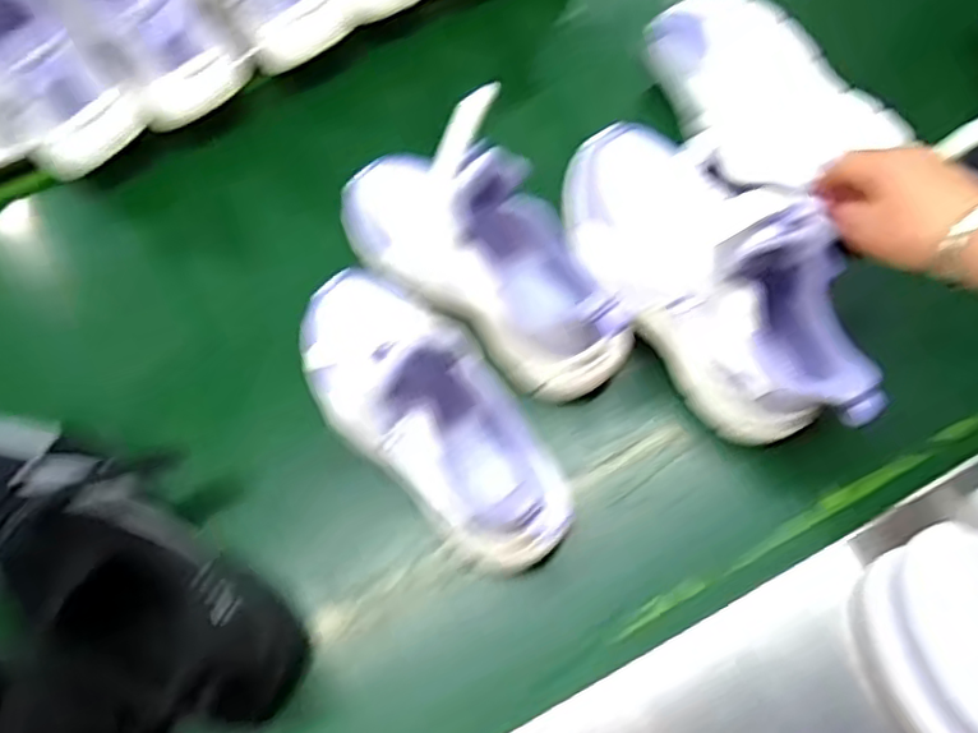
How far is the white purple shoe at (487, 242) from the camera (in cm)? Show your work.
Opposite edges: (455, 106), (605, 382)
Real span parallel to the image plane ≈ 21.5 cm
Span in pixels = √((605 − 455)² + (382 − 106)²) = 314 px
Focal length ≈ 750 px
Depth = focal length × real span / span in pixels = 750 × 21.5 / 314 = 51.4 cm
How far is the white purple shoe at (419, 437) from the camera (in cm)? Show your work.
Opposite edges: (314, 292), (560, 544)
Real span parallel to the image plane ≈ 22.7 cm
Span in pixels = √((560 − 314)² + (544 − 292)²) = 352 px
Depth = focal length × real span / span in pixels = 750 × 22.7 / 352 = 48.4 cm
